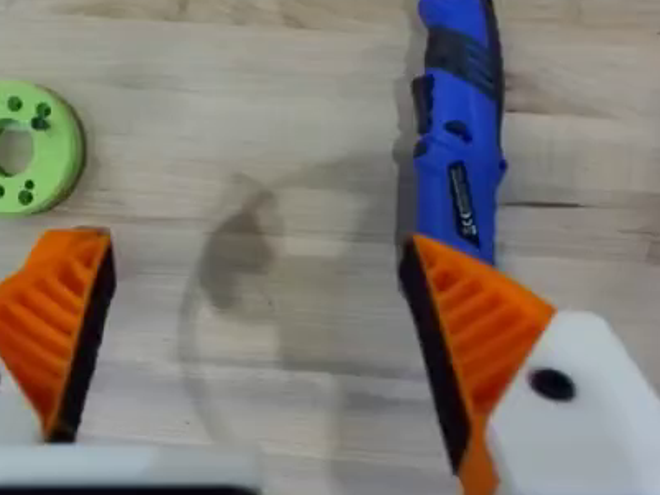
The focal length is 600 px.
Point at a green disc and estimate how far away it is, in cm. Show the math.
Pixel: (5, 102)
Edge pixels: (12, 81), (12, 214)
Size in the image = 214 - 81 = 133 px
Actual size ≈ 8.6 cm
Depth = focal length · actual size / size in the image = 600 · 8.6 / 133 = 38.8 cm
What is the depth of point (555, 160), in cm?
38.9
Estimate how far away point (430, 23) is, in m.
0.37
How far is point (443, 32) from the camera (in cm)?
35.9
